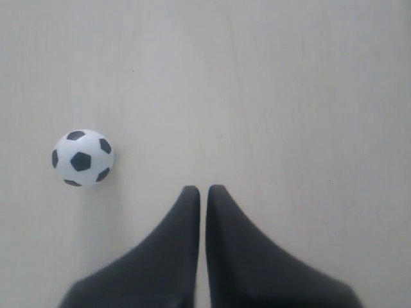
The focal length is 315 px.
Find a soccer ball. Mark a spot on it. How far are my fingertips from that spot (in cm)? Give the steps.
Where the fingertips would meet: at (208, 224), depth ≈ 12.0 cm
Soccer ball: at (82, 158), depth ≈ 18.0 cm
Forward = object depth - fingertip depth = 18.0 - 12.0 = 6.0 cm
Right of the fingertips ≈ -7.1 cm
Down from the fingertips ≈ -2.1 cm
Distance = √(forward² + right² + down²) = √(6.0² + (-7.1)² + (-2.1)²) = 9.5 cm
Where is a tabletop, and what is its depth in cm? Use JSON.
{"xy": [308, 97], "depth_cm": 17.2}
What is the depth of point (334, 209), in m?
0.17
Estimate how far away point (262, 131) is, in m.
0.18
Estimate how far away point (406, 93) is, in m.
0.16
